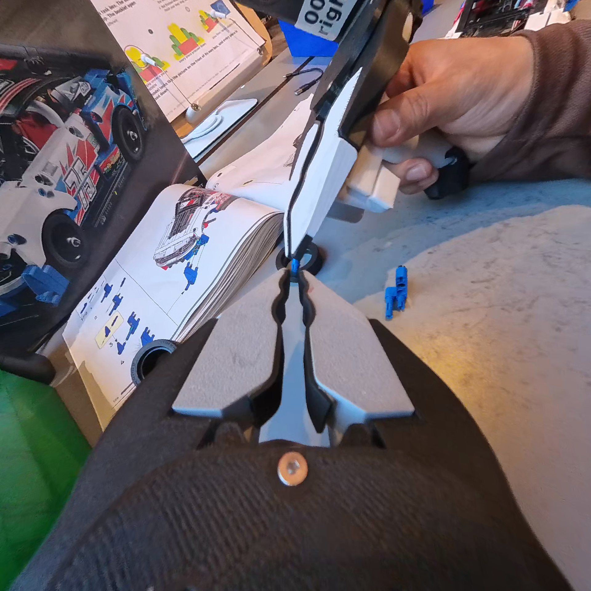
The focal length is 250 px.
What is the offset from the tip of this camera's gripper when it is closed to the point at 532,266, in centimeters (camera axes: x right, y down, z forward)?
(16.1, -0.5, 1.7)

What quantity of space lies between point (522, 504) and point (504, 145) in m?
0.20

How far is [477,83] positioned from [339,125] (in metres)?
0.09

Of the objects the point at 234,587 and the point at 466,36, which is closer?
the point at 234,587

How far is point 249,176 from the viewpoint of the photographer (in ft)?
1.13

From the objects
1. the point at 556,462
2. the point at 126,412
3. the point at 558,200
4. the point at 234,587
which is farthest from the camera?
the point at 558,200

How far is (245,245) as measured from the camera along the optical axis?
238 mm

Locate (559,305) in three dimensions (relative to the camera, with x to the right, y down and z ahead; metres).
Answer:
(0.161, 0.006, 0.152)

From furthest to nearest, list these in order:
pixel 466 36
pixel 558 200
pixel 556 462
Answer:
pixel 466 36
pixel 558 200
pixel 556 462

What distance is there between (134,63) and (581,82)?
0.51m

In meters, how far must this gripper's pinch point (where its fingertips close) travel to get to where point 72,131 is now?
0.31

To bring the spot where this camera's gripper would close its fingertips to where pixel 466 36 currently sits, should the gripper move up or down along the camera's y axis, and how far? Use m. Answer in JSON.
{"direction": "up", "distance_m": 0.272}

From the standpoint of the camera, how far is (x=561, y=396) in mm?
130

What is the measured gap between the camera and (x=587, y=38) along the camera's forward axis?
5.17 inches

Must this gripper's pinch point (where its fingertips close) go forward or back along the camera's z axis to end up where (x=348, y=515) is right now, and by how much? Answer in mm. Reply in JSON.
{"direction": "back", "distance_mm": 108}

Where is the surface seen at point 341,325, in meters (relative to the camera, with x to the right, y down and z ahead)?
(0.017, 0.011, 0.092)

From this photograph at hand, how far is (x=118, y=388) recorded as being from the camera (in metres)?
0.22

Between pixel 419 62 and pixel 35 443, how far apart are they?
35.4 cm

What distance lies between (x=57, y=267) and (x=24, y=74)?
0.19 meters

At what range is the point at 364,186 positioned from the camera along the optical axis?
0.14 m

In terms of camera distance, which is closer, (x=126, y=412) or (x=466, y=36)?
(x=126, y=412)

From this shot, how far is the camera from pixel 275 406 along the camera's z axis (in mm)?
77

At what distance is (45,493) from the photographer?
0.456ft

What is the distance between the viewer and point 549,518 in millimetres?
110

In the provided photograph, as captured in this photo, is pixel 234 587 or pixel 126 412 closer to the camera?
pixel 234 587

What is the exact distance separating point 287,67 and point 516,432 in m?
0.79

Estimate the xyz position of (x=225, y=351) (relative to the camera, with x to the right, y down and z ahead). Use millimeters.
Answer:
(-23, 18, 82)
